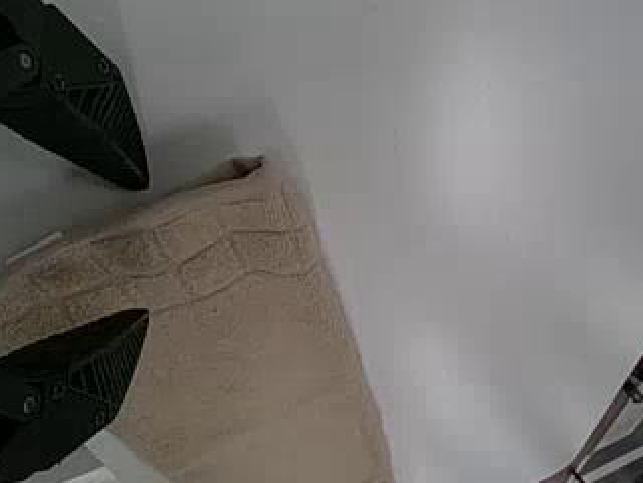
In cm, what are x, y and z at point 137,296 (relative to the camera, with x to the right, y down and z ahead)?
(-9.2, 2.8, 21.4)

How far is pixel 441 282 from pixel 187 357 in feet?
0.584

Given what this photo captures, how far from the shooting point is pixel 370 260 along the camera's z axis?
270mm

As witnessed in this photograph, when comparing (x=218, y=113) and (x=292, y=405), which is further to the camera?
(x=292, y=405)

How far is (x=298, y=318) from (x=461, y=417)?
30.4 centimetres

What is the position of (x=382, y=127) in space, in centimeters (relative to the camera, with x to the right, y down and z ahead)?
(3.0, -5.6, 21.5)

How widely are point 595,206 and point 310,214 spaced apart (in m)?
0.232

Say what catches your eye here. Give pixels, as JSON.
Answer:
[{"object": "patterned band", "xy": [211, 242]}]

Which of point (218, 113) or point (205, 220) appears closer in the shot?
point (218, 113)

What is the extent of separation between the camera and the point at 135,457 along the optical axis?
11.75 inches

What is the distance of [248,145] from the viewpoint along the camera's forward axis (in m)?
0.191

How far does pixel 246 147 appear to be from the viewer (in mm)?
192

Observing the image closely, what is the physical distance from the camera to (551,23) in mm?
216

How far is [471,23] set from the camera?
0.199 meters

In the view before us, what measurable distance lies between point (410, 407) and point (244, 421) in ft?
0.578

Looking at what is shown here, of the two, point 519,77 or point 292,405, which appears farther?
point 292,405

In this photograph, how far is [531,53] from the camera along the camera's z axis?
222mm

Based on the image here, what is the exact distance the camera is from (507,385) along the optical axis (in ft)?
1.546
